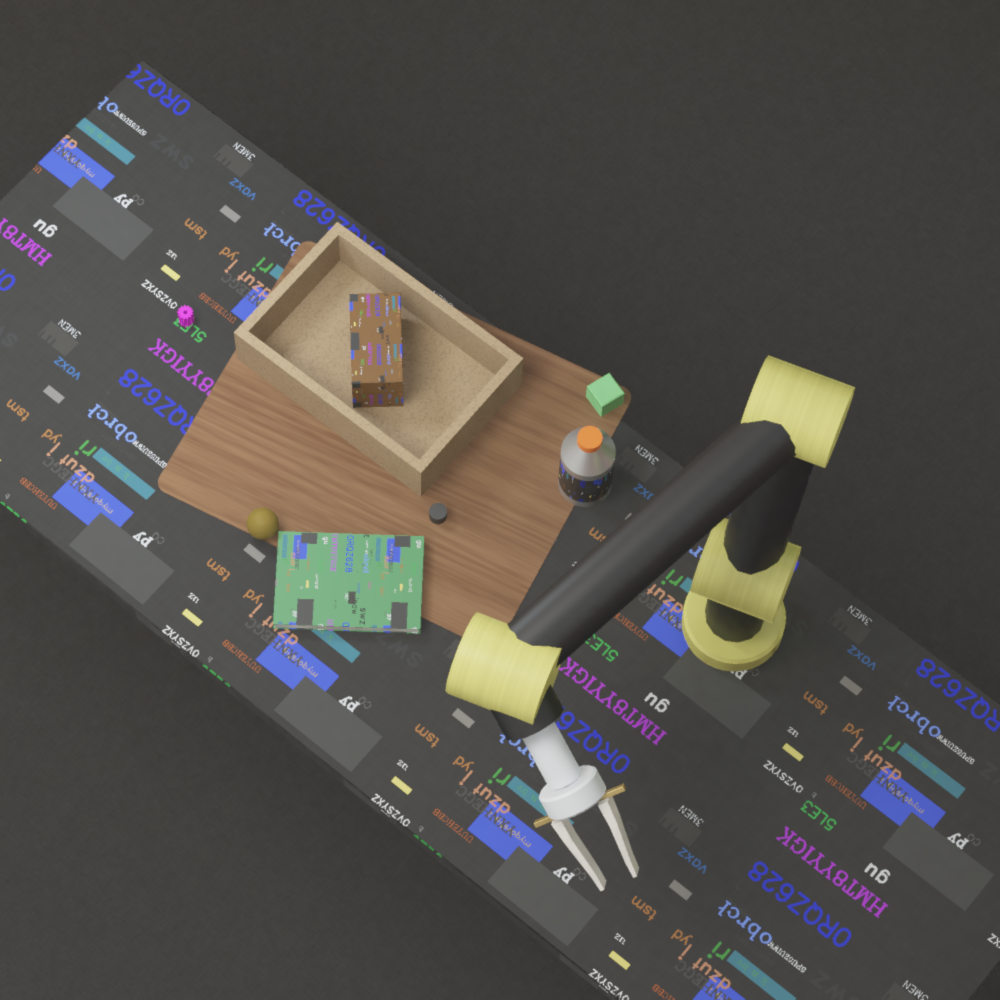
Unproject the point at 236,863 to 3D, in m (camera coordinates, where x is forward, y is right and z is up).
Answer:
(4.744, -0.384, -0.530)

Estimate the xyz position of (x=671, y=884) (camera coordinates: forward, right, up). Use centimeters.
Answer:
(385.3, 20.3, -45.5)

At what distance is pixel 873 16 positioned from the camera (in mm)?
5326

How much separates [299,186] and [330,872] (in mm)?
1088

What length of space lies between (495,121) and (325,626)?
4.921 feet

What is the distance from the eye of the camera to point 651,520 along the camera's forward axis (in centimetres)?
357.2

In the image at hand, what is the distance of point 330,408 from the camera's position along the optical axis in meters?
4.013

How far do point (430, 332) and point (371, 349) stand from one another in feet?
0.392

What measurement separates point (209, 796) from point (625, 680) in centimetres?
103.6

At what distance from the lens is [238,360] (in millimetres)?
4107

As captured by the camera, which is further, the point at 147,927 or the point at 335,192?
the point at 335,192

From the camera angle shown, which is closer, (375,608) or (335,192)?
(375,608)

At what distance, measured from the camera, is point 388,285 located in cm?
411.5

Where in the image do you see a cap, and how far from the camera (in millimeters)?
(438, 513), 4013 millimeters

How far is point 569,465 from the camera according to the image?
155.60 inches

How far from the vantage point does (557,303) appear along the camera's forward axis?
5.110 metres

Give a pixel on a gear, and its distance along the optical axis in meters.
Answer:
(185, 316), 4.104 meters

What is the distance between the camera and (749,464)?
358.4 cm

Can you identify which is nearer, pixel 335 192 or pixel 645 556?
pixel 645 556
